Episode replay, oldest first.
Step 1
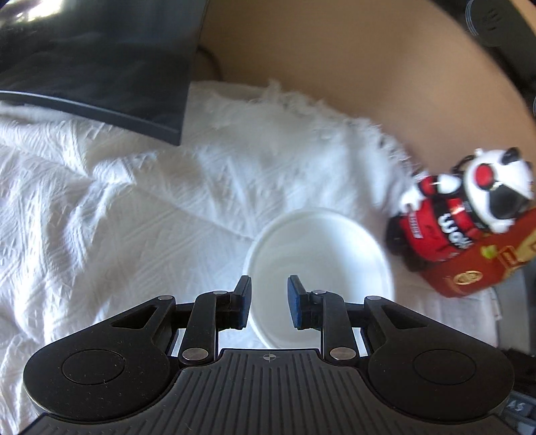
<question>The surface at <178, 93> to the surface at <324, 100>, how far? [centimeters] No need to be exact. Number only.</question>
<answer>19</answer>
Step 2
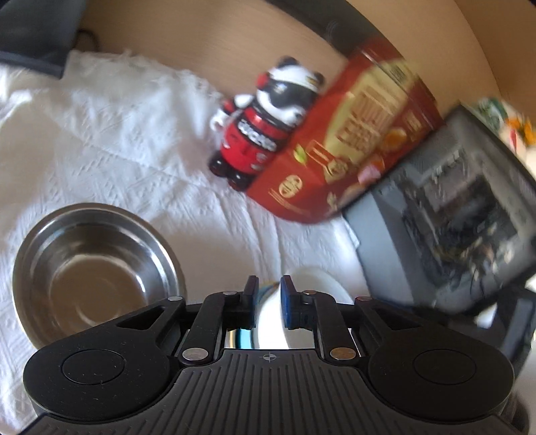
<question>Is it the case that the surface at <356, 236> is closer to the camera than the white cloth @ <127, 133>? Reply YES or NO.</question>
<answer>NO</answer>
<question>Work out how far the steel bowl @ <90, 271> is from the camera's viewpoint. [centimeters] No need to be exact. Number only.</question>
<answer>22</answer>
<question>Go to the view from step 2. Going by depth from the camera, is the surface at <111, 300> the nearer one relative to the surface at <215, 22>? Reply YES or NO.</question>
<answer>YES</answer>
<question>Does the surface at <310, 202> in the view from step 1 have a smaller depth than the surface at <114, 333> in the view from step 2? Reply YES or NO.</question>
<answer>NO</answer>
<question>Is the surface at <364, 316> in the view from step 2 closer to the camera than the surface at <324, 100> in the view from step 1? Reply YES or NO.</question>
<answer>YES</answer>
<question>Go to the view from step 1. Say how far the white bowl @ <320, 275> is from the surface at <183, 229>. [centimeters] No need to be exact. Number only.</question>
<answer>16</answer>
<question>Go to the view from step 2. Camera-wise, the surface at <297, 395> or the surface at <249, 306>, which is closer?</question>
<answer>surface at <297, 395></answer>
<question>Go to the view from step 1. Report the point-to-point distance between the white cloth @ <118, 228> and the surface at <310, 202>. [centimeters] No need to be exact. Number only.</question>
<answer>21</answer>
